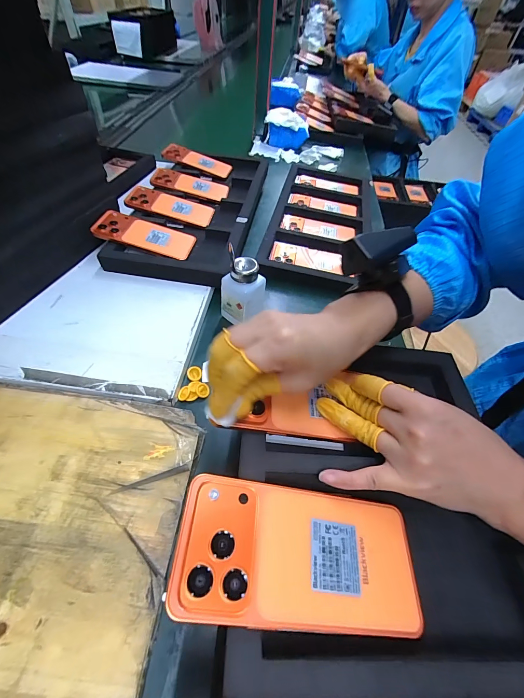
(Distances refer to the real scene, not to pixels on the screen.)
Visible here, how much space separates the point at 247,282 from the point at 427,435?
0.316 meters

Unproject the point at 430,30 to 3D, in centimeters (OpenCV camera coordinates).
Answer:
(57.4, -108.3, 101.2)

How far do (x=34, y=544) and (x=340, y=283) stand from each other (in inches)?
22.32

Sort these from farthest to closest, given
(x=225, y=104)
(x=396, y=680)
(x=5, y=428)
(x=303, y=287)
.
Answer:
(x=225, y=104) → (x=303, y=287) → (x=5, y=428) → (x=396, y=680)

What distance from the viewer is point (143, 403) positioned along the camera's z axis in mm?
381

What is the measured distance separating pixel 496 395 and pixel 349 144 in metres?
0.976

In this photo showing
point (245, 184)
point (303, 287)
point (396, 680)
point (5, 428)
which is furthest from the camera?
point (245, 184)

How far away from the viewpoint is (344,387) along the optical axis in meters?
0.276

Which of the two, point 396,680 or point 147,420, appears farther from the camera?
point 147,420

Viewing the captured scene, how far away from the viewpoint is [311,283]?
0.587 m

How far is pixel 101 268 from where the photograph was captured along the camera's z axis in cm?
53.9

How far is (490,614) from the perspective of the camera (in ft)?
0.673

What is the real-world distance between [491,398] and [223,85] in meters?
1.833

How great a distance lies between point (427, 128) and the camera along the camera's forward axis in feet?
3.483

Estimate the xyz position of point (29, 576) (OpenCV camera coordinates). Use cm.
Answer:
(-21.2, 20.8, 27.2)

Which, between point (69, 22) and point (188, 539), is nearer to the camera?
point (188, 539)

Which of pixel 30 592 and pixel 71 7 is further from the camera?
pixel 71 7

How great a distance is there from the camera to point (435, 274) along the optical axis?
0.918ft

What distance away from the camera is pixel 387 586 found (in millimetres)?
199

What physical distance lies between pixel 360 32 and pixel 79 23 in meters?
1.673

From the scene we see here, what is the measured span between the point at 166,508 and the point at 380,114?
1.421 meters

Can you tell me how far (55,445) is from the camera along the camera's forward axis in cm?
34.4

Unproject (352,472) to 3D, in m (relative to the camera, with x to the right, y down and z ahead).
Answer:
(0.067, 0.092, 0.221)
